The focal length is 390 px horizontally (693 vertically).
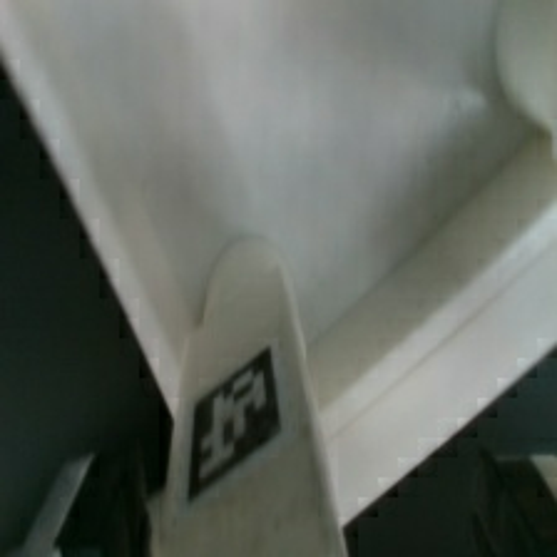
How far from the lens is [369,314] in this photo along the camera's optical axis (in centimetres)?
14.5

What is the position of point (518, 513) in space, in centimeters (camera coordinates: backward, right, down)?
(-6.9, 4.1, 2.4)

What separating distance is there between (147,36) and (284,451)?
0.277 feet

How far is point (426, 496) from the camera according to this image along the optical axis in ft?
0.57

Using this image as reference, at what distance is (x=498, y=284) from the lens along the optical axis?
124 mm

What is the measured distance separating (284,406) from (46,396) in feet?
0.35

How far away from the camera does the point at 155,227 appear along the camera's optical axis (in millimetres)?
132

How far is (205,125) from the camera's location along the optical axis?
0.416 feet

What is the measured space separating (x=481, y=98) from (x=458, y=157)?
0.01 metres

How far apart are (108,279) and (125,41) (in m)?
0.05

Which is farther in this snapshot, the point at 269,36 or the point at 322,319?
the point at 322,319

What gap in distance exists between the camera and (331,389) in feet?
0.43

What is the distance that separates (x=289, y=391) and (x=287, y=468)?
0.01m

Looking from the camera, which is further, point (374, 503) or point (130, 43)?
point (374, 503)

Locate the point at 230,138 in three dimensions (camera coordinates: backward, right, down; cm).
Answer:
(-12.9, -1.7, -2.5)

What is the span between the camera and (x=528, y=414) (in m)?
0.17

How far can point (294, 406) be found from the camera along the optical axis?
82mm

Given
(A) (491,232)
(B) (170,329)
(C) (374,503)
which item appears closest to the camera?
(B) (170,329)

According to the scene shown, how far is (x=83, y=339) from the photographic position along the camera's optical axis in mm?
141

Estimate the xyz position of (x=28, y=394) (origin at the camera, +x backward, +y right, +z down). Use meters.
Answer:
(-0.144, -0.093, 0.025)

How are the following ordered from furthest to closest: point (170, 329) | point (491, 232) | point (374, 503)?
point (374, 503) → point (491, 232) → point (170, 329)

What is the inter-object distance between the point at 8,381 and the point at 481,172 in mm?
175

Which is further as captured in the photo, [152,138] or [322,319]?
[322,319]
